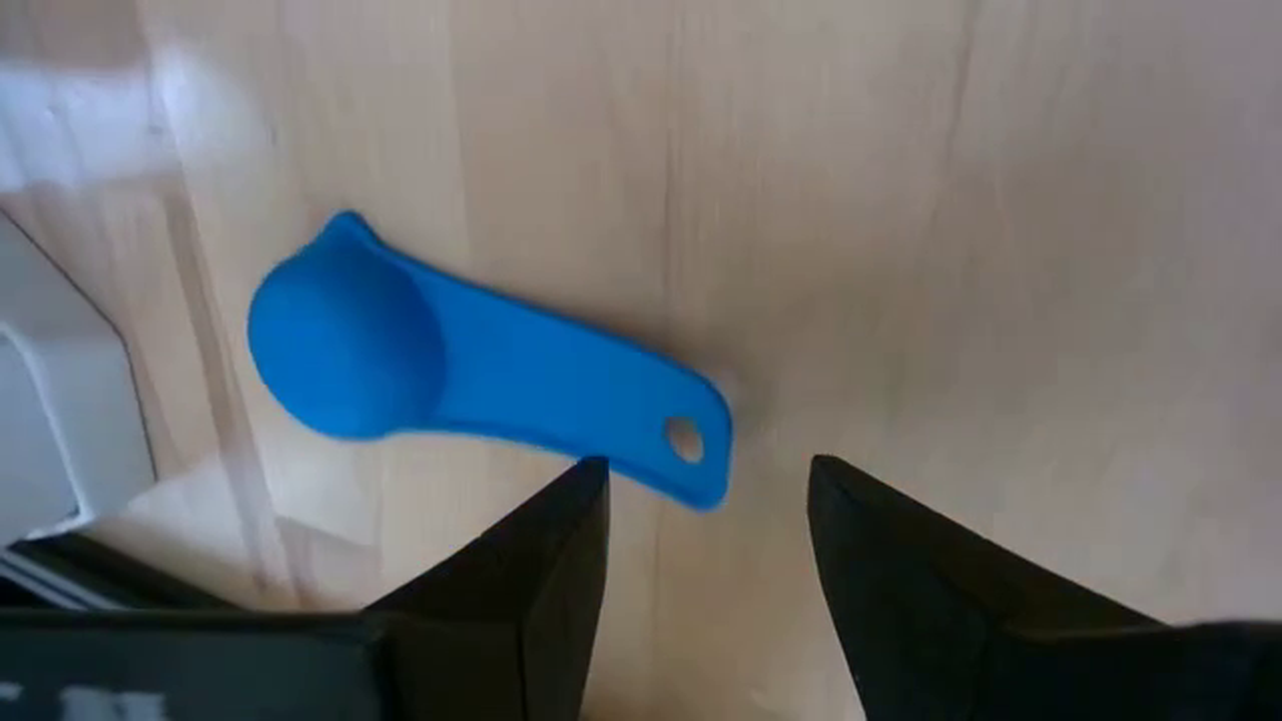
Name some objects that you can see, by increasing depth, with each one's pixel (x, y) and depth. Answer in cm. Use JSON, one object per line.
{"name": "blue plastic scoop", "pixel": [355, 337], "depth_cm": 14.3}
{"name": "white plastic container", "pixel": [75, 451], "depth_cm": 21.5}

